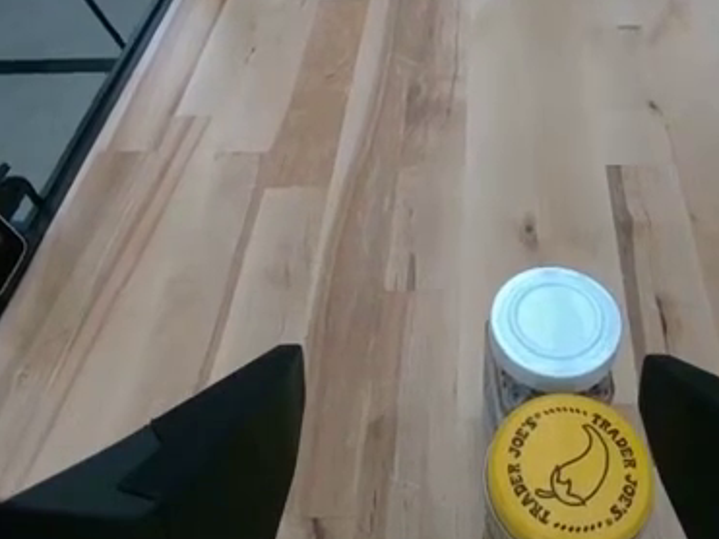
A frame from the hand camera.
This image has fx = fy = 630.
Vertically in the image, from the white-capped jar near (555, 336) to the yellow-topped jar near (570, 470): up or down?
down
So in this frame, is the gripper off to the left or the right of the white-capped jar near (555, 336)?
left
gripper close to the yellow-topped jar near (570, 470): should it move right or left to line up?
right
